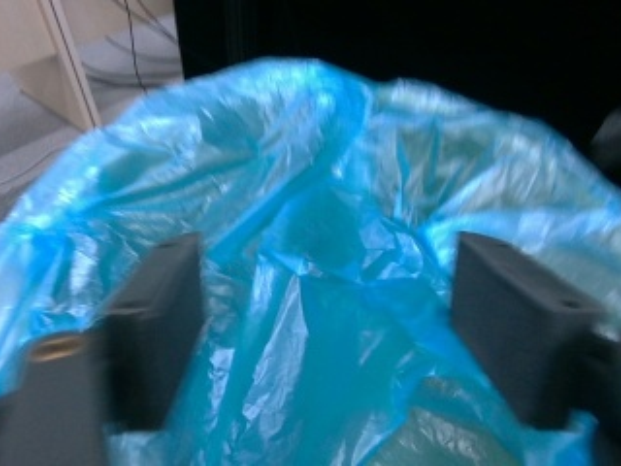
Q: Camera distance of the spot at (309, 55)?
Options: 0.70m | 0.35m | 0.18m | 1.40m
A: 1.40m
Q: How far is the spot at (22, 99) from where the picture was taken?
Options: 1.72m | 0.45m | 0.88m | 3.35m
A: 1.72m
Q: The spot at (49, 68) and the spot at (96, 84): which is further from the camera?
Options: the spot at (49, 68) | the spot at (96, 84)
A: the spot at (96, 84)
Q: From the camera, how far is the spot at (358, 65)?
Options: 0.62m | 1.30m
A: 1.30m
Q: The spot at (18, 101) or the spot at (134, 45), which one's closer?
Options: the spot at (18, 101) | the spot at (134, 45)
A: the spot at (18, 101)
